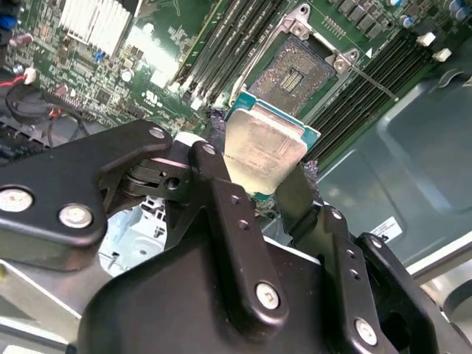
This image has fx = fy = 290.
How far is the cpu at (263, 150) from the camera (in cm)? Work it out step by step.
Actual size ≈ 4.0 cm
Opposite edges: (226, 128), (293, 168)
Size in pixels = √((293 − 226)² + (168 − 128)²) = 78 px
Distance from the camera = focal length × actual size / size in pixels = 290 × 4.0 / 78 = 14.9 cm
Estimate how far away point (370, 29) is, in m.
0.229
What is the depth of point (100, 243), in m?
0.063
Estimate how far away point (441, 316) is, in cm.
8.8
